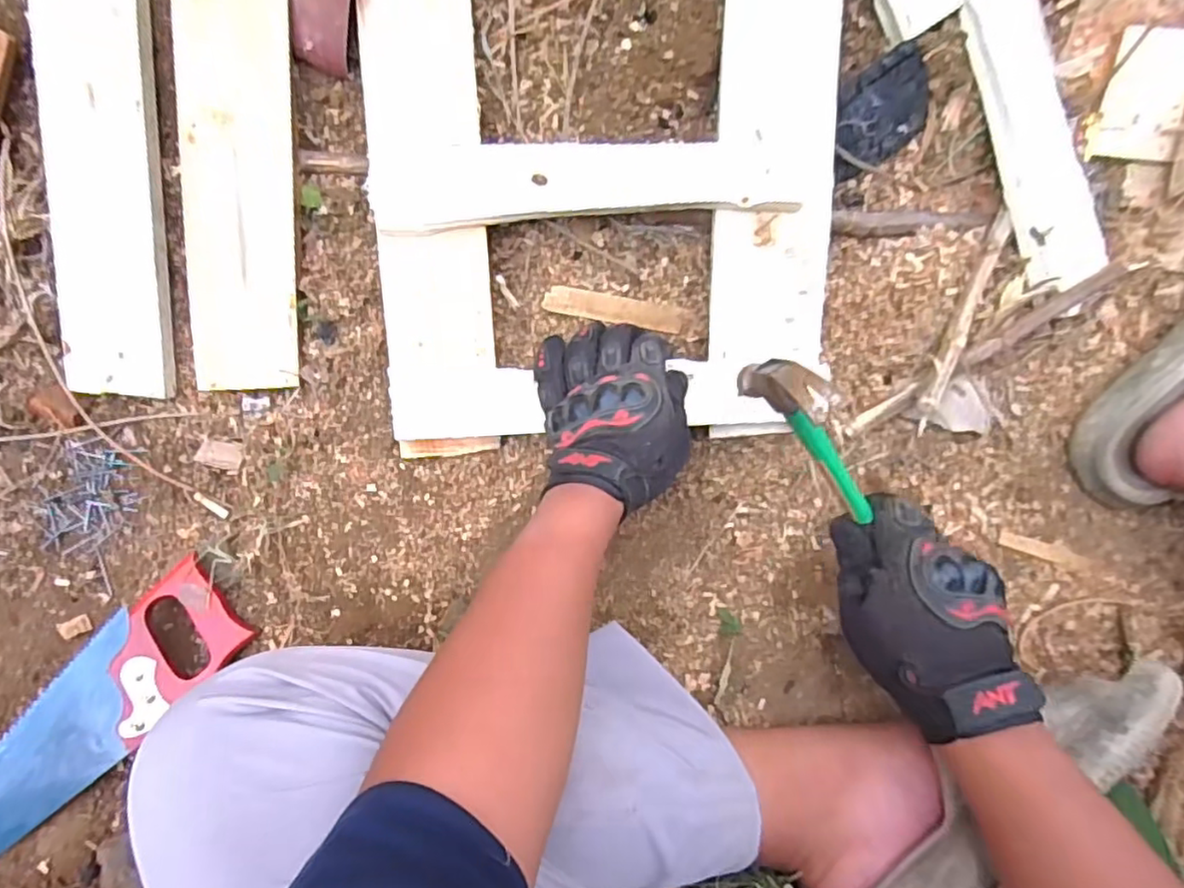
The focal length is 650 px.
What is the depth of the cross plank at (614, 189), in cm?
50.3
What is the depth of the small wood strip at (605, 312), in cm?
55.8
